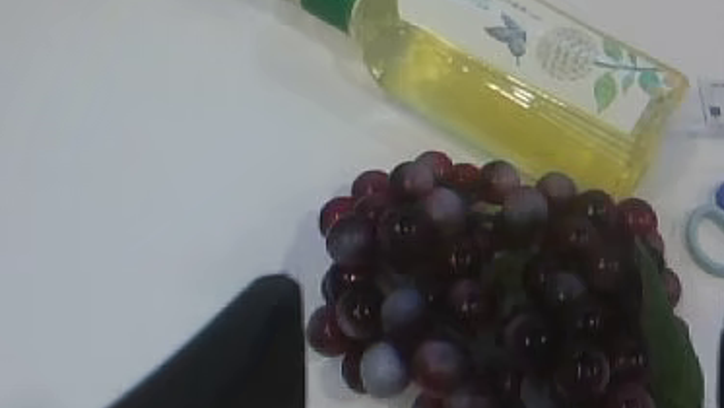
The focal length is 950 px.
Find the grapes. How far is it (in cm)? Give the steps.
Position in the image: (495, 313)
Endpoints: (323, 281), (698, 365)
Size in the image = √((698 - 323)² + (365 - 281)²) = 384 px
True size ≈ 14.0 cm
Depth = focal length · true size / size in the image = 950 · 14.0 / 384 = 34.6 cm
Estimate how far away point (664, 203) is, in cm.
43.4
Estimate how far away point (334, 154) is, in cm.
42.8
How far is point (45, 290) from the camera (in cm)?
37.7
